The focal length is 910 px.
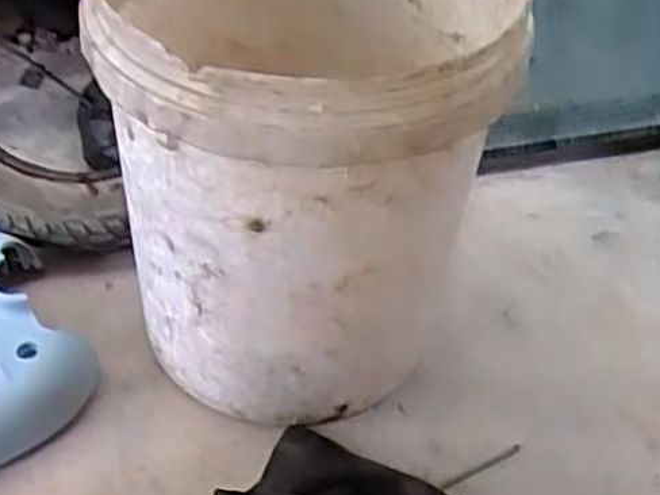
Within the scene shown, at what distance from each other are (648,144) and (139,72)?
2.368 ft

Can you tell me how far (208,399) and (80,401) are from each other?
0.346ft

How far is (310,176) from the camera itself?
0.558 m

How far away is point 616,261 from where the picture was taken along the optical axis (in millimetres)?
948

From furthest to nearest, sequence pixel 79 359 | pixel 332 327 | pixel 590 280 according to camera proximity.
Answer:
pixel 590 280
pixel 79 359
pixel 332 327

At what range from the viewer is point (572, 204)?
1.013 metres

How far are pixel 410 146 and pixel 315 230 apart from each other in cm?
8.9

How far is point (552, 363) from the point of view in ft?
2.773

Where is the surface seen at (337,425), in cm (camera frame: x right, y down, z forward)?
(0.6, 15.3, 77.8)

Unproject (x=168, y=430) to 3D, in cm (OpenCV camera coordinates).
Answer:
(-13.7, 15.6, 77.1)

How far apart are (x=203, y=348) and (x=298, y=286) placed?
4.63 inches

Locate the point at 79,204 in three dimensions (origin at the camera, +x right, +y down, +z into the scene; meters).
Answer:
(-0.238, -0.040, 0.867)

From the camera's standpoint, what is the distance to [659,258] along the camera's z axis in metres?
0.954

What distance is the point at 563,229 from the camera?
99.1 cm

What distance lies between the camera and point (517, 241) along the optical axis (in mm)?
977

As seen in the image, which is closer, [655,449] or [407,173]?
[407,173]

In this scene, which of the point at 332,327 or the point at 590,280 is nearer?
the point at 332,327

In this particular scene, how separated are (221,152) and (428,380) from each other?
364 mm

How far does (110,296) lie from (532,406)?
0.415 m

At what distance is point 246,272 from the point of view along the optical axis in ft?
2.110

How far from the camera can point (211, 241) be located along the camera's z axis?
62.8cm

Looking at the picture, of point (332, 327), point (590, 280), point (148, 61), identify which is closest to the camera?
point (148, 61)
